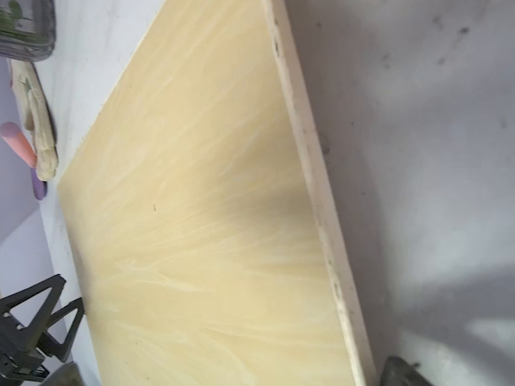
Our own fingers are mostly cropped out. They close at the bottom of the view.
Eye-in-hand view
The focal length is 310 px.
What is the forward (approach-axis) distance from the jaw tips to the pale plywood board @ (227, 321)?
54 mm.
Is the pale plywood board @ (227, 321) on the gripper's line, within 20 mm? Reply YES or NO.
NO.
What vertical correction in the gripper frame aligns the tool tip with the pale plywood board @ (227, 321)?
Down: 34 mm.
